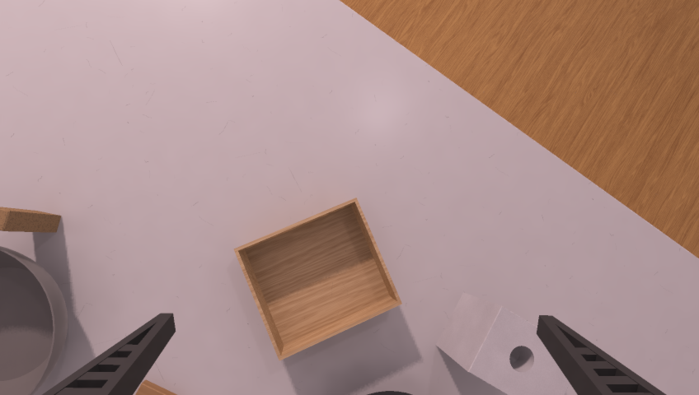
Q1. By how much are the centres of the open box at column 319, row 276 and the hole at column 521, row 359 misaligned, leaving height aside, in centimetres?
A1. 15.9 cm.

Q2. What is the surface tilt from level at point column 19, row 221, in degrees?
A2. 90°.

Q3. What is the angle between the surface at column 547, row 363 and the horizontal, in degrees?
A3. 0°.

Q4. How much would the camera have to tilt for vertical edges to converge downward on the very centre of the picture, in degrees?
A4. 8°.

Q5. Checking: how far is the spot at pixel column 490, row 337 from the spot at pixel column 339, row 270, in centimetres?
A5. 13.7 cm.

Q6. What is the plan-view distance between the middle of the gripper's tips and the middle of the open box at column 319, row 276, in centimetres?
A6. 1.0 cm.

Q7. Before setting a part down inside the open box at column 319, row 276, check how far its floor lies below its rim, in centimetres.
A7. 3.4 cm.

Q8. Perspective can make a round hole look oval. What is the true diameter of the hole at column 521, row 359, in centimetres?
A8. 1.9 cm.

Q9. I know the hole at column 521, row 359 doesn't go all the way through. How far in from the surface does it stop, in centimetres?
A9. 2.1 cm.

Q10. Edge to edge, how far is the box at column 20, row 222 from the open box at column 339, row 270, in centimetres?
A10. 15.5 cm.

